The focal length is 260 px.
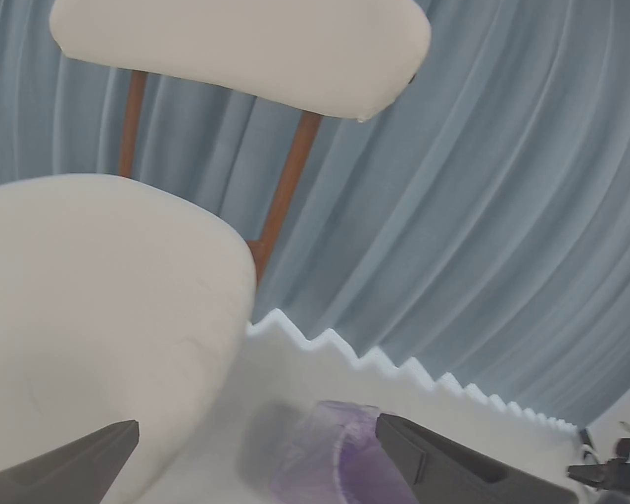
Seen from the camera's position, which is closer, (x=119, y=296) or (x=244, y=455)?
(x=119, y=296)

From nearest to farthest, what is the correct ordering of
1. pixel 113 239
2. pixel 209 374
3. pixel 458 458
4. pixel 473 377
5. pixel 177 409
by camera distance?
pixel 458 458 → pixel 177 409 → pixel 209 374 → pixel 113 239 → pixel 473 377

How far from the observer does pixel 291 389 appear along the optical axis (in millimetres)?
654

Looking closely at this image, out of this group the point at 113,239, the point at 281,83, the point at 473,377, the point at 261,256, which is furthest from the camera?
the point at 473,377

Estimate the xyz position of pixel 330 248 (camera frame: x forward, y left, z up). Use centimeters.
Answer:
(74.2, -4.4, 1.1)

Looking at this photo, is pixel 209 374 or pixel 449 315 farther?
pixel 449 315

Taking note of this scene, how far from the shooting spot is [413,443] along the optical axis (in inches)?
2.84

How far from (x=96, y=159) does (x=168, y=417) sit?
808 millimetres

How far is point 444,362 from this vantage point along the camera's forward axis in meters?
0.902

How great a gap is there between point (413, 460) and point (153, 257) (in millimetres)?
267

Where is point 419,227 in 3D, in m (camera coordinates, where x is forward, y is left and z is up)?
(0.713, -0.288, 0.070)

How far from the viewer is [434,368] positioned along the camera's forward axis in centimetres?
92.4

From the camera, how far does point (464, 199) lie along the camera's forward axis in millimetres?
638

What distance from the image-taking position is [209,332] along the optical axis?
0.651ft

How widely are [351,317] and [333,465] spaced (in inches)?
22.23

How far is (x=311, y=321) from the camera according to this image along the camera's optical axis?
31.70 inches

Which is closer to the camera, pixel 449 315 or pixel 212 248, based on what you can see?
pixel 212 248

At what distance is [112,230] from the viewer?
23.0cm

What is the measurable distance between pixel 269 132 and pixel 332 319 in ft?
1.860

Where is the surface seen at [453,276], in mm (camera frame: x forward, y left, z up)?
(761, -424, -61)

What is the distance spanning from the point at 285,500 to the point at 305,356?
478 mm

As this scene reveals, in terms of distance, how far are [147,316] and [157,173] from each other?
55.1 cm

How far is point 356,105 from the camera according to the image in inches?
9.71
